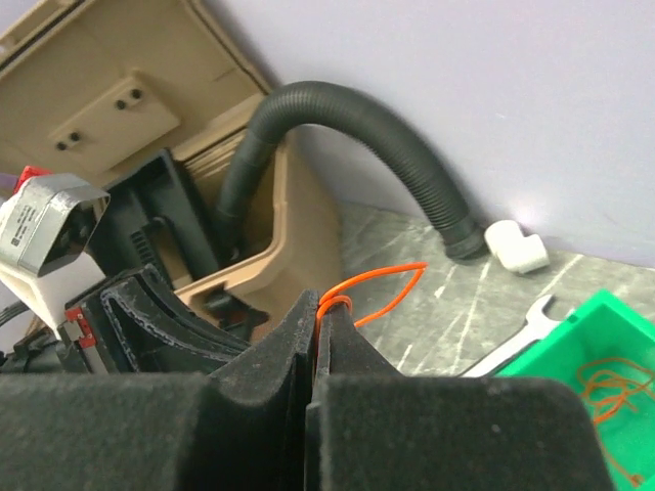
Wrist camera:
**In terms of depth, which comes first from the camera: point x=583, y=130 or point x=60, y=210?**
point x=60, y=210

**Is point x=541, y=142 in excess of 33 inches from the lens? True or false?**
false

**Estimate the distance between the camera and point x=386, y=57. Measure in inches. Roughly is fine.**
16 inches

